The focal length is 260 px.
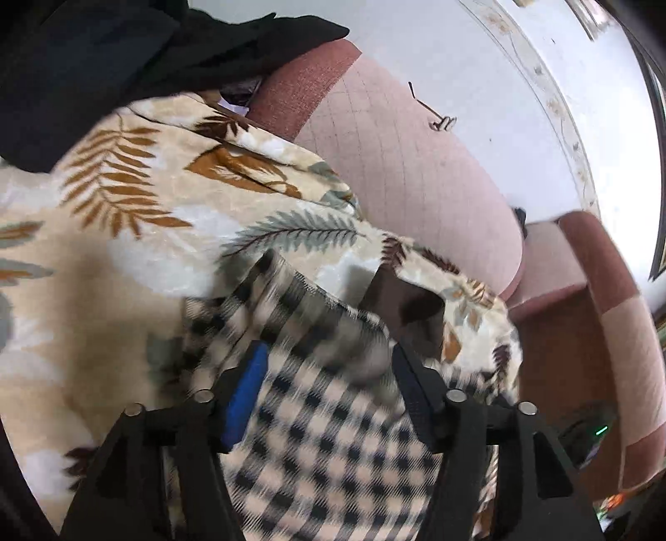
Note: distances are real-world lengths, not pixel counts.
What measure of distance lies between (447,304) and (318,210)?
1.024ft

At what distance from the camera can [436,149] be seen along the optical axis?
39.4 centimetres

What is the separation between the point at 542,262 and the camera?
0.64 m

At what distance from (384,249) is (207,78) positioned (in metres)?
0.39

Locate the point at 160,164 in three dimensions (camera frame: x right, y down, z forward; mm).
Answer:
(-182, -122, 211)

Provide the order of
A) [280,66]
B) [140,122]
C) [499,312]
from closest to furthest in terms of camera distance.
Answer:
[140,122]
[280,66]
[499,312]

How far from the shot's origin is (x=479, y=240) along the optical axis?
491 millimetres

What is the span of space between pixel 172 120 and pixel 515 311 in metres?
0.95

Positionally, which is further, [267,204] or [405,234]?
[405,234]

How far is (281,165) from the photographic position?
0.33 metres

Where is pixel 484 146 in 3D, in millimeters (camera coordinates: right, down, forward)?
(437, -375, 563)

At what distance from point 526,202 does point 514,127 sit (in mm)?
294

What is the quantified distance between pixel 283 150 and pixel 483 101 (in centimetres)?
56.1

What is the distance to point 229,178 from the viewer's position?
0.27 meters

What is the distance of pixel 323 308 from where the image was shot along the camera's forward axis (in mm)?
182

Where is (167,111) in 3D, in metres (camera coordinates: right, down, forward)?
(-0.193, -0.197, 0.208)

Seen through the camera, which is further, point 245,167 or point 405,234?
point 405,234

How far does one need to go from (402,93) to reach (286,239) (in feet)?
1.15

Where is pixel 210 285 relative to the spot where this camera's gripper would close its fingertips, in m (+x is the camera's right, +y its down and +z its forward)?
(-0.107, -0.029, 0.081)

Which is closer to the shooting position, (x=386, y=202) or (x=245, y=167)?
(x=245, y=167)

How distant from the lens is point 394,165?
1.265 ft

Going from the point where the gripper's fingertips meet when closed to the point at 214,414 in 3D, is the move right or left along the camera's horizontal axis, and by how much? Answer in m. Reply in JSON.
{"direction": "left", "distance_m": 0.037}

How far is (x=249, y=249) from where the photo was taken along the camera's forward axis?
0.26 metres

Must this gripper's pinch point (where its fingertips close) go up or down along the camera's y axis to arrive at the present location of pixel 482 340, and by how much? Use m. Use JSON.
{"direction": "down", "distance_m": 0.111}

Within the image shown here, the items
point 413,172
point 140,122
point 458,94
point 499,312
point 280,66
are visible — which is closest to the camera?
point 140,122

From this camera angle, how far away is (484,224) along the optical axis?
1.569 feet

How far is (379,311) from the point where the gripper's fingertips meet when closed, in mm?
161
